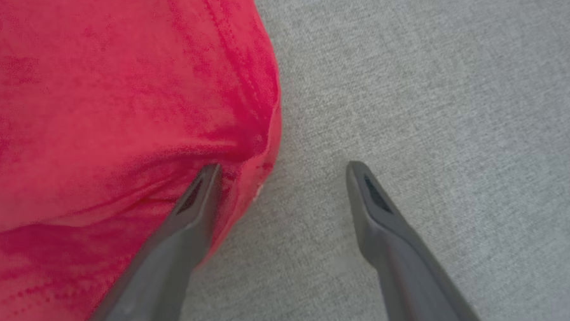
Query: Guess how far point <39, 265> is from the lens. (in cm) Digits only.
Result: 10
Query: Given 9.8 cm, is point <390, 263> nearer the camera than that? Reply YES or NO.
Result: YES.
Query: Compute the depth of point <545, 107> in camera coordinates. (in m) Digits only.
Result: 0.13
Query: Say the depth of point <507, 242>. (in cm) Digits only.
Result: 12
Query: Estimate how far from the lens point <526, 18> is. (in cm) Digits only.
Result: 14
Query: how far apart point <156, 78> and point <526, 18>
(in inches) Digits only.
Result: 6
